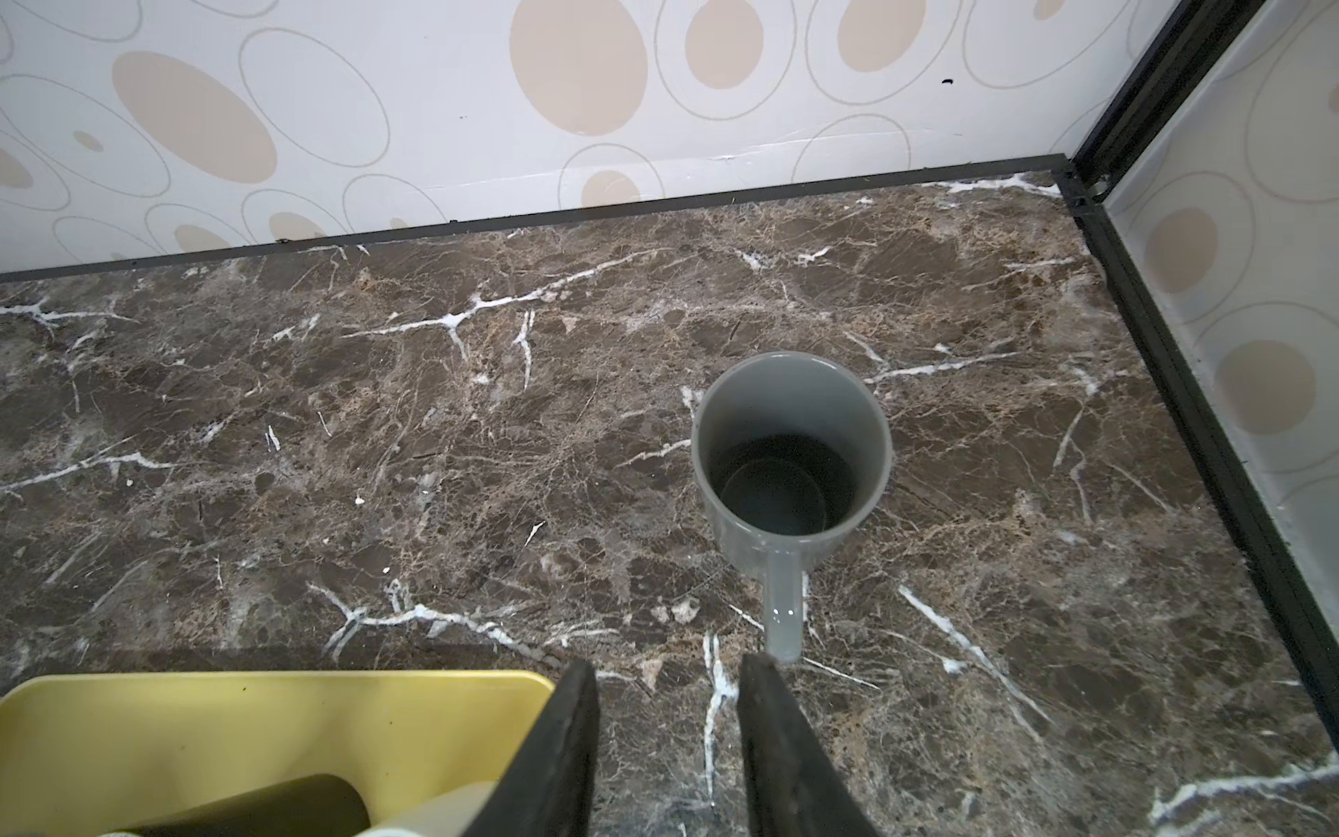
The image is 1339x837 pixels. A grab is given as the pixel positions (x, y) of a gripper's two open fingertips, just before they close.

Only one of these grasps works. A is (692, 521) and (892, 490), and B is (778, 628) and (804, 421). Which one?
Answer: A

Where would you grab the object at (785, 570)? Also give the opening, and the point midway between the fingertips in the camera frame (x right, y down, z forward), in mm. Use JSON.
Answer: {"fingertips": [[711, 474], [833, 568]], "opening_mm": 90, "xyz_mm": [62, 61, 291]}

